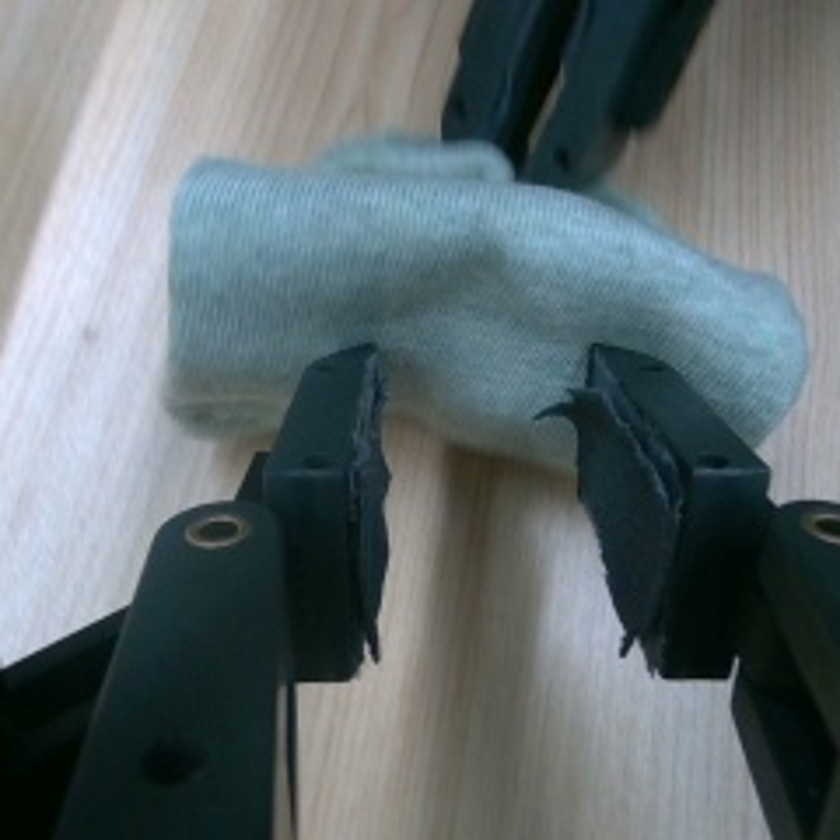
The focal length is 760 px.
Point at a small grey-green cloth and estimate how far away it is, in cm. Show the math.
Pixel: (390, 246)
Endpoints: (170, 272), (804, 336)
Span in pixels = sqrt((804 - 170)^2 + (336 - 272)^2) = 637 px
Physical span ≈ 7.7 cm
Depth = focal length * physical span / span in pixels = 760 * 7.7 / 637 = 9.2 cm
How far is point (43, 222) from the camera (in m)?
0.14
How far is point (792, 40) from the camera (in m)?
0.16
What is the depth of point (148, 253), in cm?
14.3
